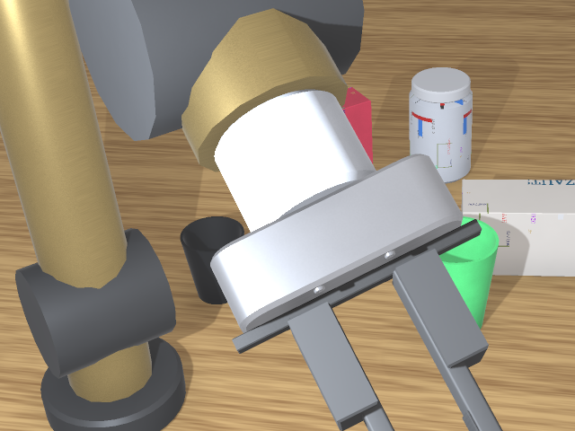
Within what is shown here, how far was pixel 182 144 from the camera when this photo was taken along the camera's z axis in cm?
142.6

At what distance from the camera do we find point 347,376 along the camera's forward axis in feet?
1.438

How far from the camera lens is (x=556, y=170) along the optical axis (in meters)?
1.304

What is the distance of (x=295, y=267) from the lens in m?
0.449

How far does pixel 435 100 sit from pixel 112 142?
0.466 m

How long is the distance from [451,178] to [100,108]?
54.6cm

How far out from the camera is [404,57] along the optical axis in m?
1.601

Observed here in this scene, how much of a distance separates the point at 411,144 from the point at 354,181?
84.3 centimetres

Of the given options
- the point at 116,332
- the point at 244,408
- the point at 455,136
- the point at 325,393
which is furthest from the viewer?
the point at 455,136

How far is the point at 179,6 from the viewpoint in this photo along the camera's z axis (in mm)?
455

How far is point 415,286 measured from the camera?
448 mm

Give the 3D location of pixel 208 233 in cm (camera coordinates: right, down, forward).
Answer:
(-8.5, 1.9, 113.7)

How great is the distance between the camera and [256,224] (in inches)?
18.32

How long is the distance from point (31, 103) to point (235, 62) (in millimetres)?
400

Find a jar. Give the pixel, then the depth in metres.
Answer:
(442, 120), 1.240 metres

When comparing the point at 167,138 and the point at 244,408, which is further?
the point at 167,138

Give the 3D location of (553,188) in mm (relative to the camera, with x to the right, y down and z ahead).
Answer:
(284, -29, 1122)

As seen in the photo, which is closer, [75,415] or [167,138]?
[75,415]
